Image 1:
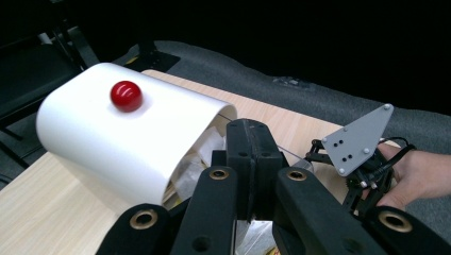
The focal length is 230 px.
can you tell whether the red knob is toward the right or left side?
left
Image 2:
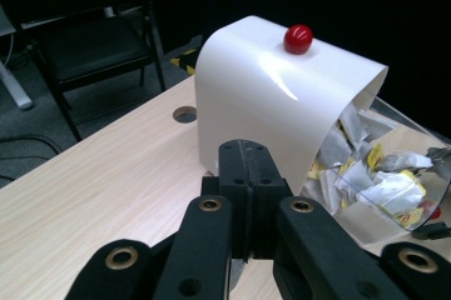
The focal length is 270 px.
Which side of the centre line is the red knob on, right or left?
right
